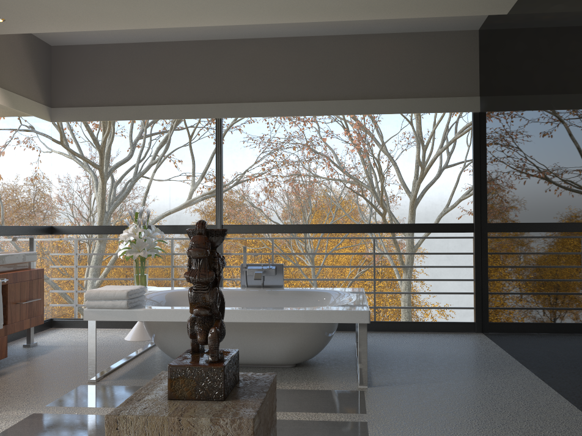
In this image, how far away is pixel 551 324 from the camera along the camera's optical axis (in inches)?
138

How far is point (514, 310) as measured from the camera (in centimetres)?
427

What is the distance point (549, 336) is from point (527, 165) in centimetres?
123

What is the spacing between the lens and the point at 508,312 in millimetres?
4435

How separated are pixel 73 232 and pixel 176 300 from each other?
175cm

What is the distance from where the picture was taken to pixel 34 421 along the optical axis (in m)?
3.00

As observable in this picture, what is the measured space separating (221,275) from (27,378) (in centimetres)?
325

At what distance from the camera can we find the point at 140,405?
3.64ft

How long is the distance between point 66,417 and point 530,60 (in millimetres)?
3798

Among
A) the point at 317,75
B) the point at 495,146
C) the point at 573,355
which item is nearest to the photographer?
the point at 573,355

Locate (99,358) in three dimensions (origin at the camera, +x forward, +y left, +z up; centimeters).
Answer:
(441, 155, -114)

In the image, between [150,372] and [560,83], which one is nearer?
[560,83]

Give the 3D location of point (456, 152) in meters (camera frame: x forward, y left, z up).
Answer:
(7.40, -2.27, 0.90)

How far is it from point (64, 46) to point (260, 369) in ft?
13.4

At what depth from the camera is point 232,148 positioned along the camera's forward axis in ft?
24.8

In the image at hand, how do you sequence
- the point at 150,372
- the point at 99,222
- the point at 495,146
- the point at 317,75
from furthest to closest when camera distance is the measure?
1. the point at 99,222
2. the point at 317,75
3. the point at 495,146
4. the point at 150,372

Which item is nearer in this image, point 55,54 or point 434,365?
point 434,365

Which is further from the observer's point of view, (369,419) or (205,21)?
(205,21)

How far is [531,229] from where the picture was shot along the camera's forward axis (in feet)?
12.6

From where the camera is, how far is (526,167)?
3959 mm

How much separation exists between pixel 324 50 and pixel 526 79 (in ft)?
7.16

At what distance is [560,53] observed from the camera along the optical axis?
130 inches

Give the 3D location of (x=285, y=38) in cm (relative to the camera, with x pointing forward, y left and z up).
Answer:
(554, 6, 184)
